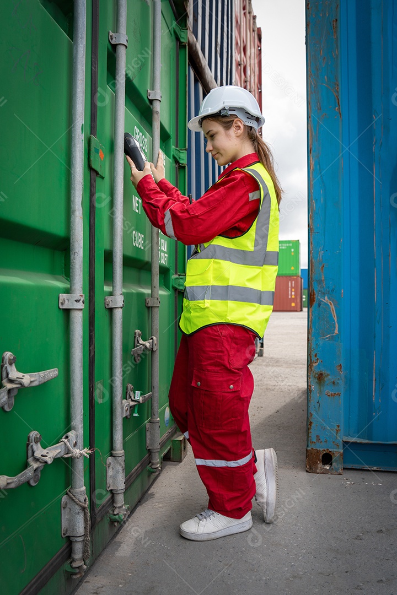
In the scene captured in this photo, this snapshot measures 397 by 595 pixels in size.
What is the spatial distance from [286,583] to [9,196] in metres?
1.61

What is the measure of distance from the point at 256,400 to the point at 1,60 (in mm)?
4046

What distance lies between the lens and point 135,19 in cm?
220

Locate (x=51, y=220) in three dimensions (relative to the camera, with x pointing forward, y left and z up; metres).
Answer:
(1.43, 0.46, 0.24)

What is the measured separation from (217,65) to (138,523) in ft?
13.9

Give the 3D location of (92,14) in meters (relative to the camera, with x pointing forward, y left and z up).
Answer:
(1.69, 0.39, 1.05)

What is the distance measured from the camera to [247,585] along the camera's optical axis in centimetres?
164

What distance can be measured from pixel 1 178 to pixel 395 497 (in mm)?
2390

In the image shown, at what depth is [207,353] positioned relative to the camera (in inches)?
76.6

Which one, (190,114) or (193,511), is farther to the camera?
(190,114)

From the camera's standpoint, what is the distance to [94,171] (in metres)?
1.73

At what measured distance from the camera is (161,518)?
2.17m

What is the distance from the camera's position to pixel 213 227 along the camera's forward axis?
75.5 inches

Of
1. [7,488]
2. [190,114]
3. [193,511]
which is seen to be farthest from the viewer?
[190,114]

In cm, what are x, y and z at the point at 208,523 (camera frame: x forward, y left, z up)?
(199, -4, -98)

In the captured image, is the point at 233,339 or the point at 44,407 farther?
the point at 233,339

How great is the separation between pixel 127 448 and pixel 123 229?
1015 mm

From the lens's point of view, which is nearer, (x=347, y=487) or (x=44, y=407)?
(x=44, y=407)

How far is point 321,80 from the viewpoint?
2.79 meters

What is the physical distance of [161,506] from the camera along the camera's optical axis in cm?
231

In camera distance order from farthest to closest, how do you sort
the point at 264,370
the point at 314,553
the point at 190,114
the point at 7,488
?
the point at 264,370, the point at 190,114, the point at 314,553, the point at 7,488

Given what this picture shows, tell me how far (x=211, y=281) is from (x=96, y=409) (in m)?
0.70

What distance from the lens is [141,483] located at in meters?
2.38
